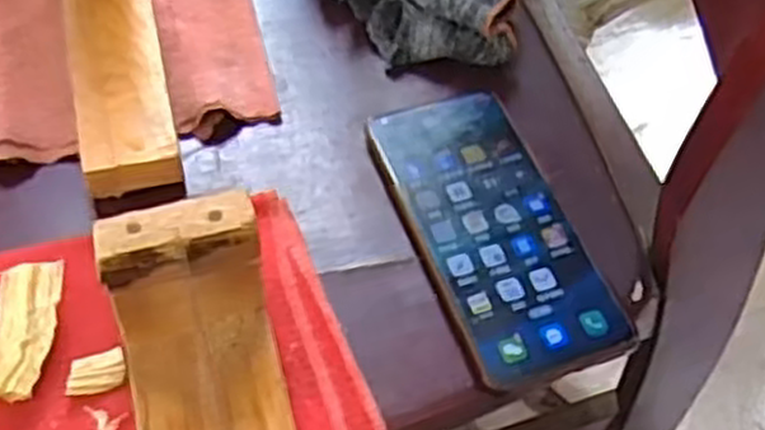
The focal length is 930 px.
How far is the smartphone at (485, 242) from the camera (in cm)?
45.6
